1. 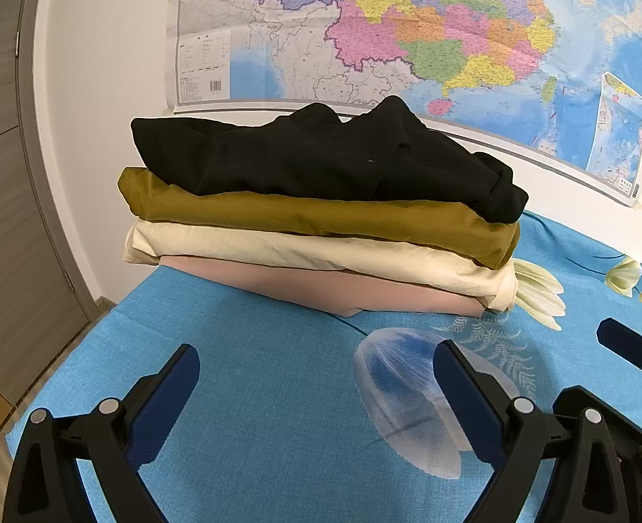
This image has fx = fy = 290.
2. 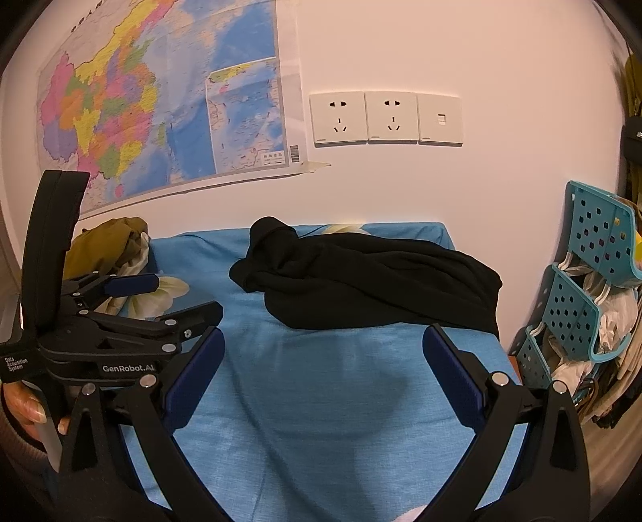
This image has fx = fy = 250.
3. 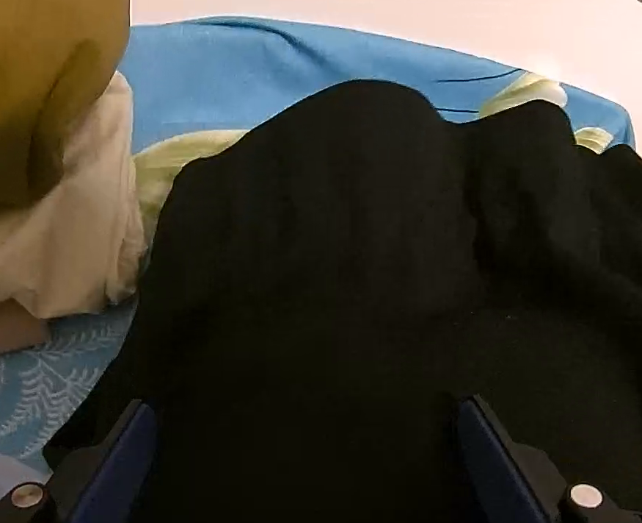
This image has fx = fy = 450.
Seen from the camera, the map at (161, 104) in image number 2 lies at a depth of thirty-two centimetres.
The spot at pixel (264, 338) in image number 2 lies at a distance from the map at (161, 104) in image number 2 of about forty-five centimetres.
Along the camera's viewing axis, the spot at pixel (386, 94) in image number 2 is thirty-two centimetres out.
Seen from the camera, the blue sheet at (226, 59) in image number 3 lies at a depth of twenty-nine centimetres.
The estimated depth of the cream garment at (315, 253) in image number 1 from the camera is twenty-four centimetres.
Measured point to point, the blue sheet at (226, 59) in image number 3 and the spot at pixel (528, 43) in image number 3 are twenty-nine centimetres apart.
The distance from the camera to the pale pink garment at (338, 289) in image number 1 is twenty-five centimetres.
